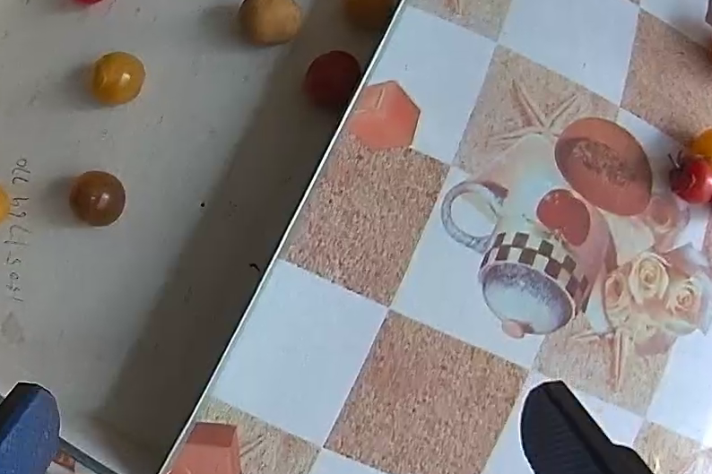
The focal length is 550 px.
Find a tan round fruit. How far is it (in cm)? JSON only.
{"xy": [268, 14], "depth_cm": 20.6}
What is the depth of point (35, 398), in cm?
9.2
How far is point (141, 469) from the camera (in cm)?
19.2
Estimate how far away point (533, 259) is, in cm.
21.1
